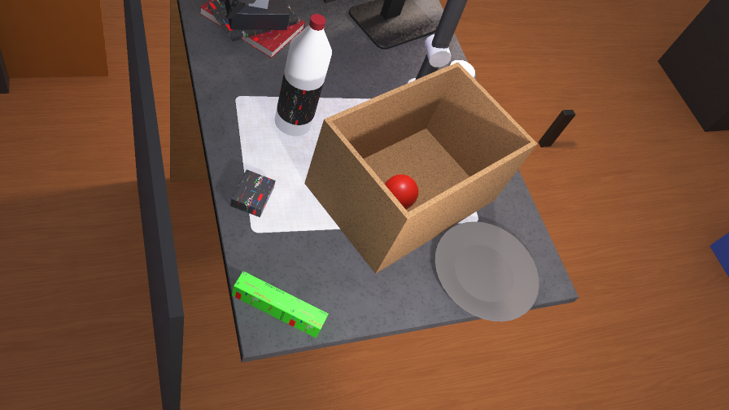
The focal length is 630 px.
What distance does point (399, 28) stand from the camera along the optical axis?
1749 millimetres

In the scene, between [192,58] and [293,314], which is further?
[192,58]

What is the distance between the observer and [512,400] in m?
2.253

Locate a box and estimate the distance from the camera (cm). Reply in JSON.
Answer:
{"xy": [252, 193], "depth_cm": 130.9}

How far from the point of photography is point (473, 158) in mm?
1484

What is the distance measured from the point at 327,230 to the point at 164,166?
129.6 centimetres

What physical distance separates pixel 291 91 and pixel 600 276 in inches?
72.39

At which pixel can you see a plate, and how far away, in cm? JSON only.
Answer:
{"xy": [486, 271], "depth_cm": 138.3}

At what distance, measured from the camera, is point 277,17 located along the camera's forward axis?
1554 mm

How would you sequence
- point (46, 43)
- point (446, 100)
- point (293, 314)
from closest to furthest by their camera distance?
point (293, 314) → point (446, 100) → point (46, 43)

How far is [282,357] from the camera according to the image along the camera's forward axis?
212.6 centimetres

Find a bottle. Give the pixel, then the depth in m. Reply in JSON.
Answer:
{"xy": [303, 78], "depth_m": 1.303}

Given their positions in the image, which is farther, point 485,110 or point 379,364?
point 379,364

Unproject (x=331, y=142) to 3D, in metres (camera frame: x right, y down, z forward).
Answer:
(-0.065, -0.122, 1.228)

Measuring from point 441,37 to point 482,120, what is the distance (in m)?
0.219

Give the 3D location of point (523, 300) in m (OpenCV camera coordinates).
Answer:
(0.343, 0.206, 1.353)

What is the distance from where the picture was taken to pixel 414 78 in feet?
5.295

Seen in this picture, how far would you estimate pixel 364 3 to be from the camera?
1.768 metres

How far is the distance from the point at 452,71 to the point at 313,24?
348 mm

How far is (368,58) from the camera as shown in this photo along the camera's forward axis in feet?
5.466
